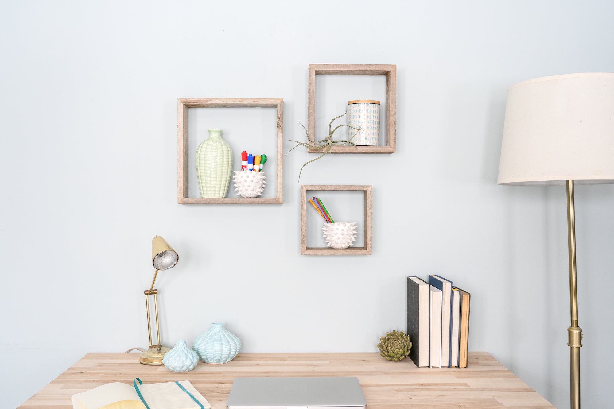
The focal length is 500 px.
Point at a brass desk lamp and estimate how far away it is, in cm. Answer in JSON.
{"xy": [160, 264], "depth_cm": 136.6}
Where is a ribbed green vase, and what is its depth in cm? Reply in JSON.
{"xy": [213, 165], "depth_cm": 139.7}
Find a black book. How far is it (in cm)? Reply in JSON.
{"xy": [418, 320], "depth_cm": 134.7}
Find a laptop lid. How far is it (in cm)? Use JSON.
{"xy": [296, 393], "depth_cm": 117.1}
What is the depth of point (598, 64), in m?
1.50
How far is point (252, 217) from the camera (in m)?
1.48
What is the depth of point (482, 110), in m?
1.49
